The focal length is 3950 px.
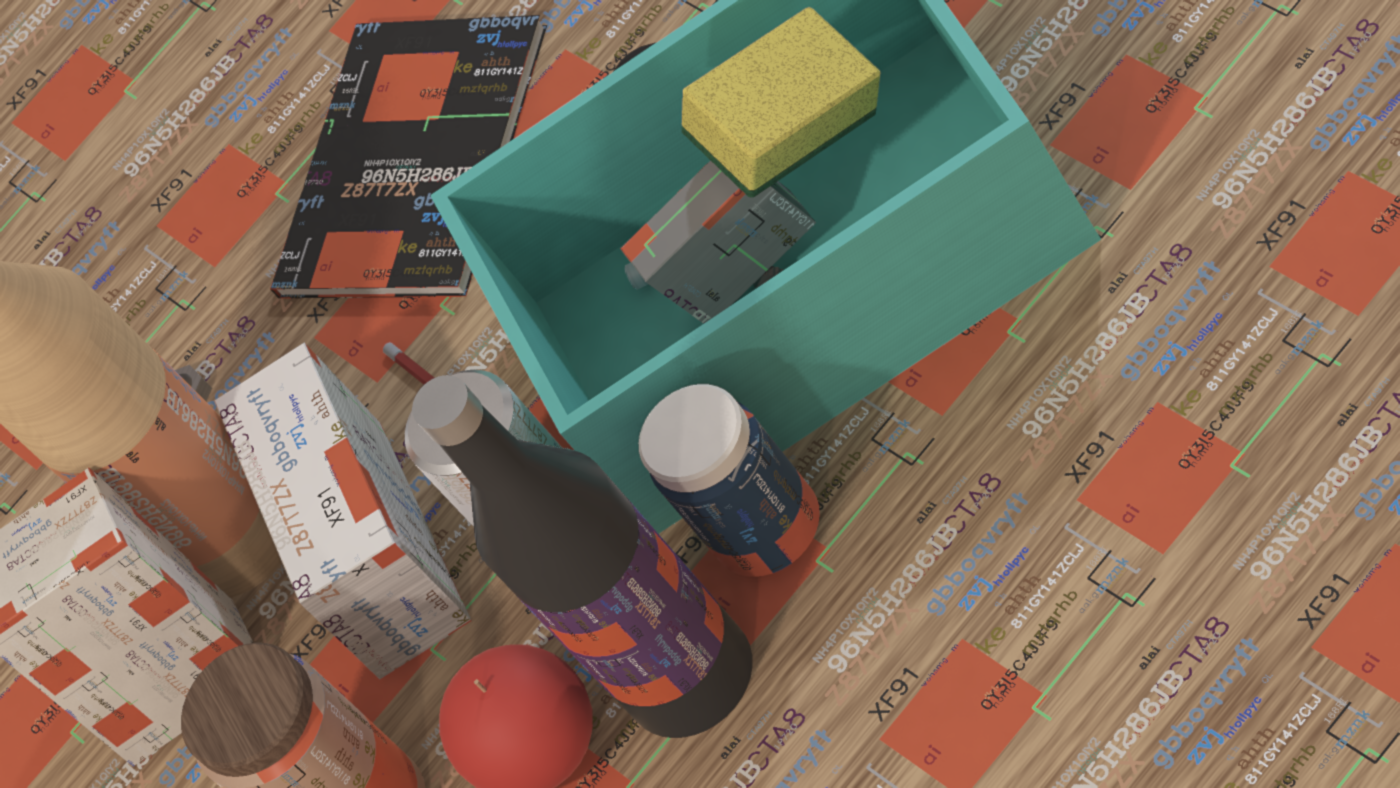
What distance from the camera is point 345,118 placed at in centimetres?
245.5

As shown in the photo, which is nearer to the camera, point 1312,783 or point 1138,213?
point 1312,783

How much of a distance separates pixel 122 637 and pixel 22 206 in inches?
17.74

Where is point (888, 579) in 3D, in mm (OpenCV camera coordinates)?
(102, 100, 2131)

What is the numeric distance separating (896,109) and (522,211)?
22.5 cm

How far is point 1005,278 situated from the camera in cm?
217.7

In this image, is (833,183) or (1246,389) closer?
(1246,389)

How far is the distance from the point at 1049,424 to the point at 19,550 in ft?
1.864

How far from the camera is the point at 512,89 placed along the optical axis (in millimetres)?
2410

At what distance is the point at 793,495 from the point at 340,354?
0.367 m

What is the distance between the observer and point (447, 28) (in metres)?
2.459

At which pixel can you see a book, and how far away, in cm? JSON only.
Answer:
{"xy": [402, 153], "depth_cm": 242.0}

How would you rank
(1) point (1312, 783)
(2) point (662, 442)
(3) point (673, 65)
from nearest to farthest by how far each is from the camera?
(1) point (1312, 783), (2) point (662, 442), (3) point (673, 65)

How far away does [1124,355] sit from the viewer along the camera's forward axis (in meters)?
2.142

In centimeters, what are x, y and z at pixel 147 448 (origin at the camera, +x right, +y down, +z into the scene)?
(-30.7, 3.0, 219.6)

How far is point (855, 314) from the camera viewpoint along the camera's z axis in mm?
2147

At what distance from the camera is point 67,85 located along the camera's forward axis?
259.1 cm

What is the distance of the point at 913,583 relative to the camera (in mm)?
2123
